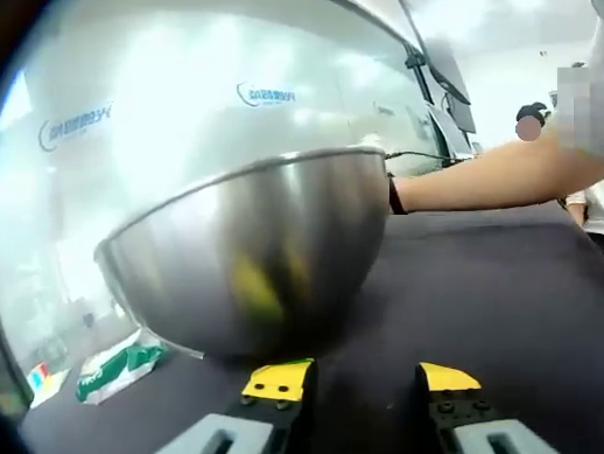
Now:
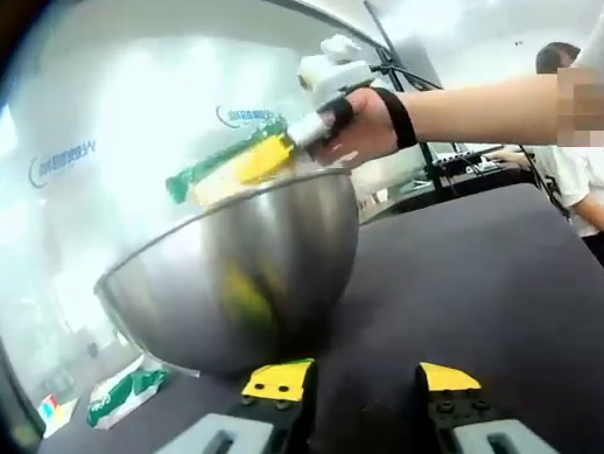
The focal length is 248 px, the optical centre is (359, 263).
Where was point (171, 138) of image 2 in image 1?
[188, 111]
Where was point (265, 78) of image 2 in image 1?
[288, 60]
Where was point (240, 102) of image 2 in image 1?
[262, 81]
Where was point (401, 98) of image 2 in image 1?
moved
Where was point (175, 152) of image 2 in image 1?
[191, 125]
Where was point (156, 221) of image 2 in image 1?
[165, 192]
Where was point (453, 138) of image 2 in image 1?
moved
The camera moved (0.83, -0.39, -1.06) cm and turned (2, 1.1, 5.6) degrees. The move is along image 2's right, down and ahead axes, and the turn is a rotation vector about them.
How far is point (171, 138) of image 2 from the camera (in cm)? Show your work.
Same point in image 1: (188, 111)
Lens distortion: too large to triangulate
Estimated depth ≈ 47.9 cm
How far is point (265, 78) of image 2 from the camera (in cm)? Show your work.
Same point in image 1: (288, 60)
Lens distortion: too large to triangulate
Estimated depth ≈ 77.0 cm
